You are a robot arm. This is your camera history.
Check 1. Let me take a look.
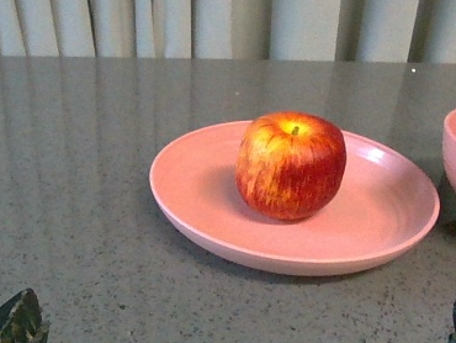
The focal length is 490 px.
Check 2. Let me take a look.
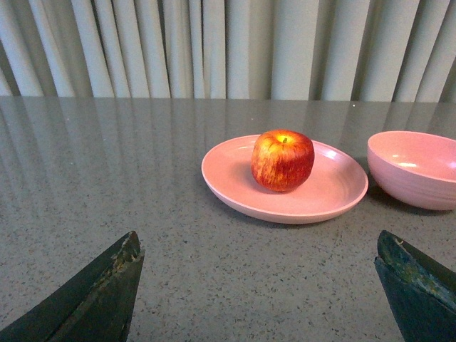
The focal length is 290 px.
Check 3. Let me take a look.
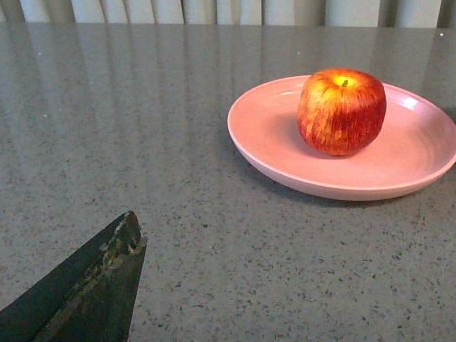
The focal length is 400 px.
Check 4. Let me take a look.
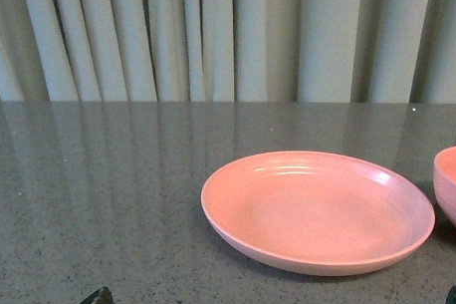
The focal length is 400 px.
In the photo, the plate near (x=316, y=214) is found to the right of the gripper.
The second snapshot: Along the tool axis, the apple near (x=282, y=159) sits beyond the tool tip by 186 mm.
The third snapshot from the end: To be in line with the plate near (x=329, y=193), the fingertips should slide 110 mm right.
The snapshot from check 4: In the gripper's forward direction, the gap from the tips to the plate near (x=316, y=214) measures 230 mm.
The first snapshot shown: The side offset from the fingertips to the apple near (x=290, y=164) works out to 48 mm right.
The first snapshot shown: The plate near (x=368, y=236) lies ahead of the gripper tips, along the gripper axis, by 184 mm.
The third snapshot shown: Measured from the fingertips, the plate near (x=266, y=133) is 257 mm away.
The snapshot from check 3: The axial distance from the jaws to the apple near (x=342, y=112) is 185 mm.
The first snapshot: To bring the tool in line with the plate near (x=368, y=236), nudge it right.
